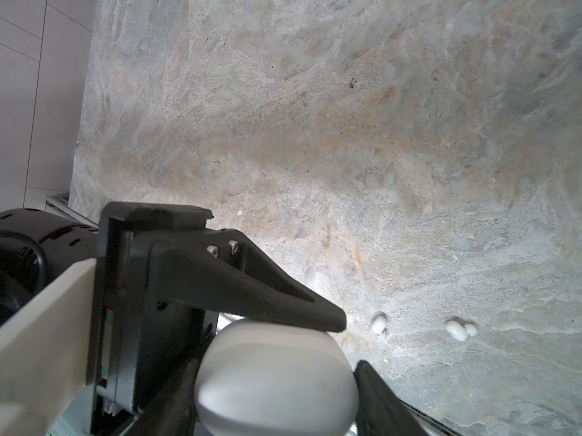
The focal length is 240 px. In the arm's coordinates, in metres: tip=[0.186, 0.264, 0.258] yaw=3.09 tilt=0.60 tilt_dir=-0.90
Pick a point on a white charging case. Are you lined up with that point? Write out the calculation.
White charging case: at (275, 392)
Going straight down, the gripper lands at: (268, 375)
Error right in the picture: about 0.007 m
Error up in the picture: about 0.001 m
Picture right, in the arm's axes = (cos(yaw), sin(yaw)) = (cos(3.09), sin(3.09)) = (-0.999, 0.052)
Picture up, in the arm's axes = (-sin(yaw), cos(yaw)) = (-0.052, -0.999)
Move = error right * picture right + error up * picture up = 0.007 * (-0.999, 0.052) + 0.001 * (-0.052, -0.999) = (-0.007, -0.001) m
Target = tip + move = (0.186, 0.264) + (-0.007, -0.001) = (0.179, 0.263) m
Distance to move = sqrt((-0.007)^2 + (-0.001)^2) = 0.007 m
Lined up (within 0.02 m)? 0.007 < 0.02, so yes
